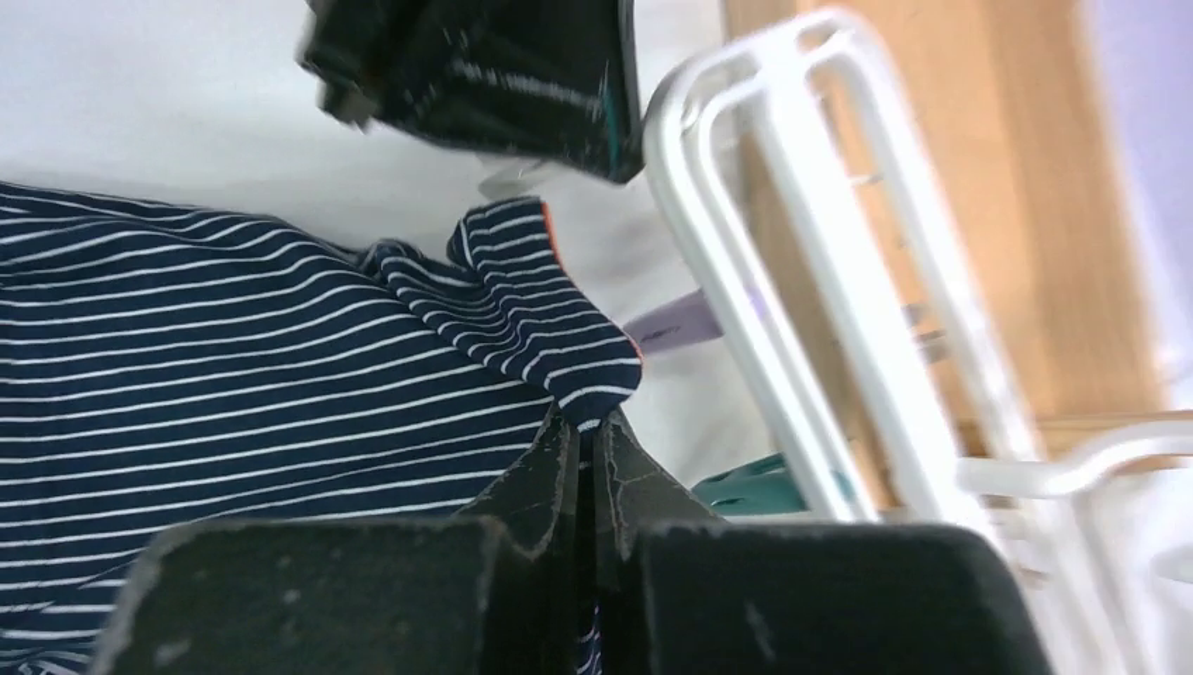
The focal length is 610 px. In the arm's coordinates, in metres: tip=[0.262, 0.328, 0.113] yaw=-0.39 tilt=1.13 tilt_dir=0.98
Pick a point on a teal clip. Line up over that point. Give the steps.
Teal clip: at (751, 491)
Going straight down, the gripper lands at: (505, 426)
Offset right in the picture ≈ 0.088 m
Offset up in the picture ≈ -0.024 m
Picture right, in the arm's axes = (cos(yaw), sin(yaw)) = (cos(-0.39), sin(-0.39)) = (0.925, -0.380)
Picture up, in the arm's axes = (-sin(yaw), cos(yaw)) = (0.380, 0.925)
Move = offset right × picture right + offset up × picture up = 0.088 × (0.925, -0.380) + (-0.024) × (0.380, 0.925) = (0.072, -0.056) m
Goal = tip + move = (0.262, 0.328) + (0.072, -0.056) = (0.334, 0.272) m
Distance to move = √(0.072² + (-0.056)²) = 0.091 m
Lined up before the move (within 0.02 m)? 0.091 ≥ 0.02, so no
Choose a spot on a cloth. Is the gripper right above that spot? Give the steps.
Cloth: at (255, 373)
Going straight down, the gripper lands at: (505, 426)
Offset right in the picture ≈ -0.086 m
Offset up in the picture ≈ 0.019 m
Picture right, in the arm's axes = (cos(yaw), sin(yaw)) = (cos(-0.39), sin(-0.39)) = (0.925, -0.380)
Picture up, in the arm's axes = (-sin(yaw), cos(yaw)) = (0.380, 0.925)
Move = offset right × picture right + offset up × picture up = -0.086 × (0.925, -0.380) + 0.019 × (0.380, 0.925) = (-0.072, 0.050) m
Goal = tip + move = (0.262, 0.328) + (-0.072, 0.050) = (0.190, 0.378) m
Distance to move = √((-0.072)² + 0.050²) = 0.088 m
Lined up (within 0.02 m)? 0.088 ≥ 0.02, so no
